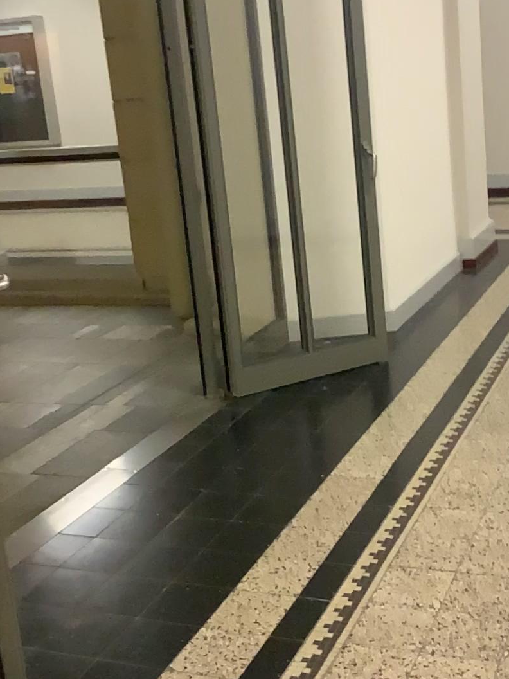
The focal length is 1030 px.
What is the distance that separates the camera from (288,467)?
3852 millimetres

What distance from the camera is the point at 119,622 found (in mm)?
2899

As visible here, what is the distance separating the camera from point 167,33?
14.0ft

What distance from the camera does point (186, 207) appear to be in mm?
4525

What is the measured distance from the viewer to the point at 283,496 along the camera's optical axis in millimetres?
3619

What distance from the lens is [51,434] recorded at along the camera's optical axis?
14.3 feet

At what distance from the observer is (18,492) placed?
3.84 m

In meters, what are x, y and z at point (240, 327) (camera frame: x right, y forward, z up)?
(-0.07, 4.88, 0.06)

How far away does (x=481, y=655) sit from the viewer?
2.55 metres

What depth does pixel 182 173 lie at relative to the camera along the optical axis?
446cm

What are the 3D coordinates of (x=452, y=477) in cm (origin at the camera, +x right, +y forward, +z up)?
(69, 359, -48)

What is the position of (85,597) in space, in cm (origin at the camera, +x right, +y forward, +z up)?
(-48, 304, -74)
